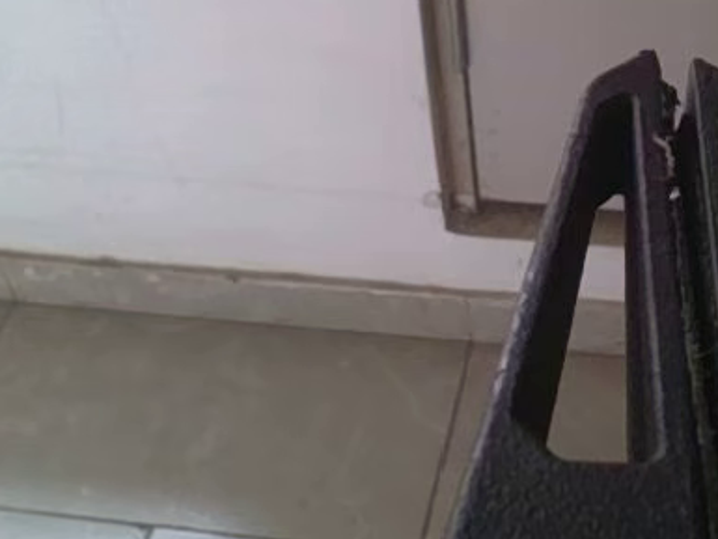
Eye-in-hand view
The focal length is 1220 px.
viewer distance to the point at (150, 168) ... 1.45 meters
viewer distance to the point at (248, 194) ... 1.44 meters
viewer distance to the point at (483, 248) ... 1.42 meters
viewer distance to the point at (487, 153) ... 1.35 meters
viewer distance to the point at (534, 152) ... 1.33 meters
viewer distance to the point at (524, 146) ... 1.32 meters
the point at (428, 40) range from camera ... 1.22 meters
